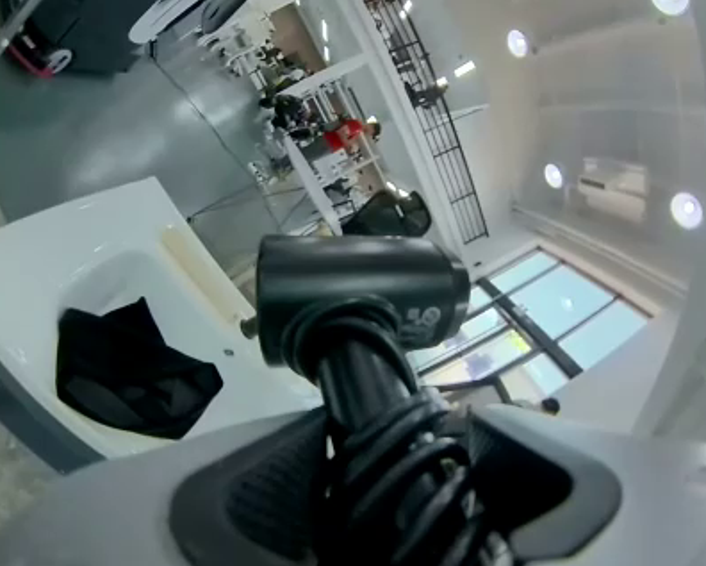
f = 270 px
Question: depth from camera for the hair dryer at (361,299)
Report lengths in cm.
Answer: About 13.2 cm from the camera.

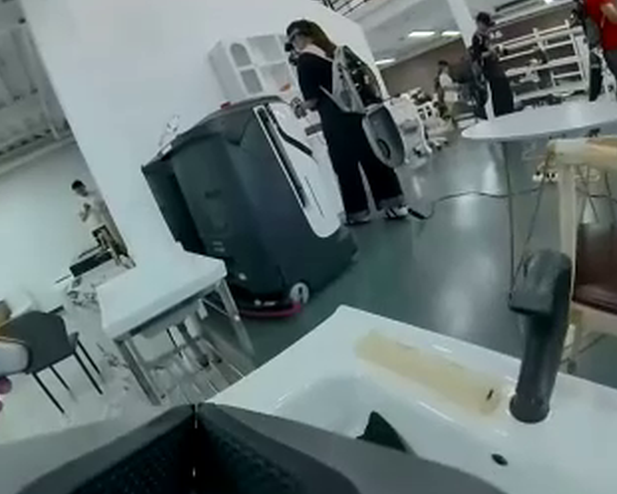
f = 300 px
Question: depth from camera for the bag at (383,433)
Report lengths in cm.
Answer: About 41.2 cm from the camera.

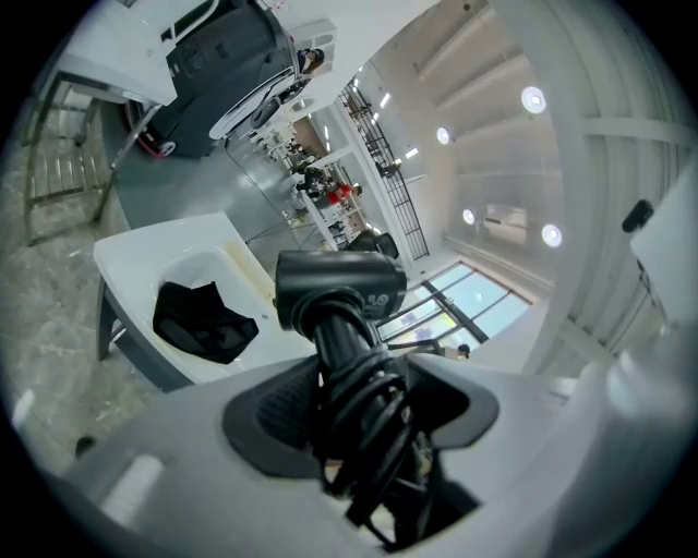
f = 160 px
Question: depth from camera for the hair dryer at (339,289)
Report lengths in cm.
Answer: About 13.1 cm from the camera.

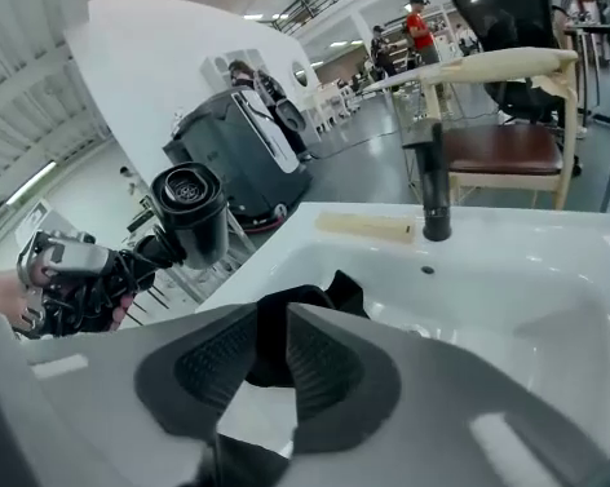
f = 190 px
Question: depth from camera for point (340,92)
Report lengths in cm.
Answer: About 331.2 cm from the camera.

